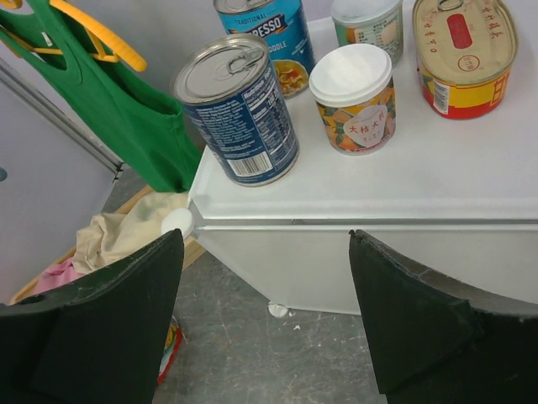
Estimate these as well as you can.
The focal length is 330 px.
From the fingertips, how far forward (along the gripper axis) is the oval yellow-red tin @ (466, 38)?
Options: 4.7 centimetres | 2.2 centimetres | 9.8 centimetres | 20.4 centimetres

20.4 centimetres

How far do I shift left or right to line up with the small can @ (227, 87)?
Options: 2.9 centimetres right | 2.9 centimetres left

2.9 centimetres left

does the tool need to go right to center on the oval yellow-red tin @ (466, 38)
Options: Yes | No

Yes

Robot, how far forward along the approach axis is the small can @ (227, 87) from your fingertips?
Options: 13.9 centimetres | 30.1 centimetres

13.9 centimetres

